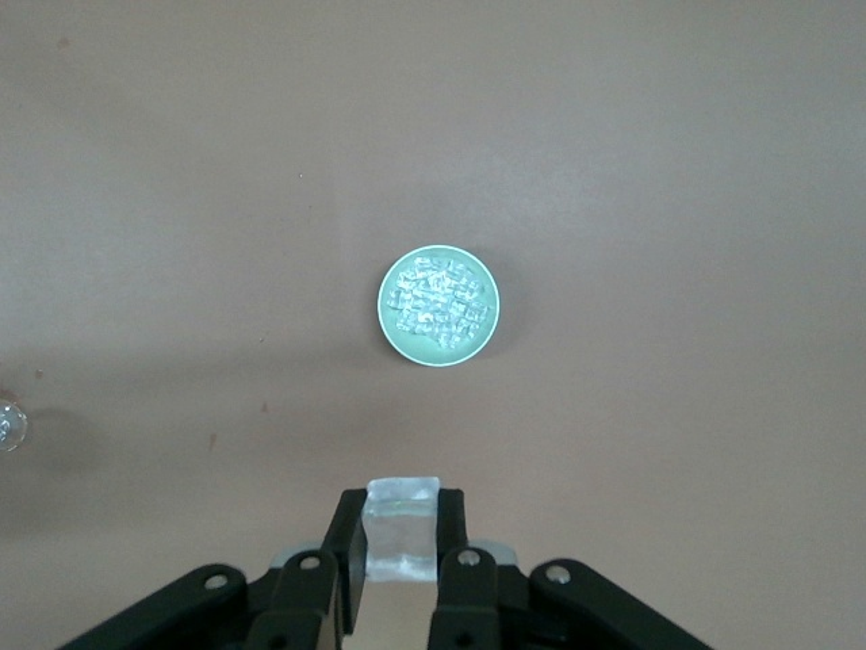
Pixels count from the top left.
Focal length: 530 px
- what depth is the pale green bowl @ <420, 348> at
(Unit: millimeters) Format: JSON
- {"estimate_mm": 603}
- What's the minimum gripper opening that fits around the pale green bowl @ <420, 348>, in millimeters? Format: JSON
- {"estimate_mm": 134}
